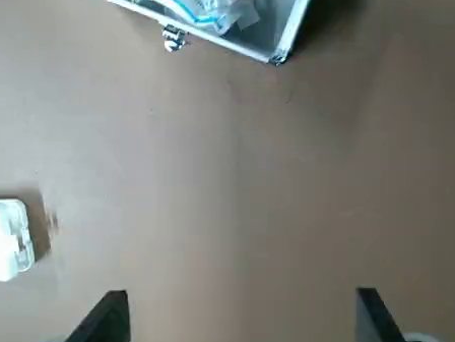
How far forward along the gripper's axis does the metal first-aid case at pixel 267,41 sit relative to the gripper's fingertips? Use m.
Around 0.387 m to go.
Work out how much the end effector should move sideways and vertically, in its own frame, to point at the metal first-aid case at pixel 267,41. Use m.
You'd move 0.007 m right and 0.162 m up.
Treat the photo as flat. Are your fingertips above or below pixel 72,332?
The fingertips appear above pixel 72,332 in the photo.
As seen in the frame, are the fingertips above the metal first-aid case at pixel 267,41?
No.
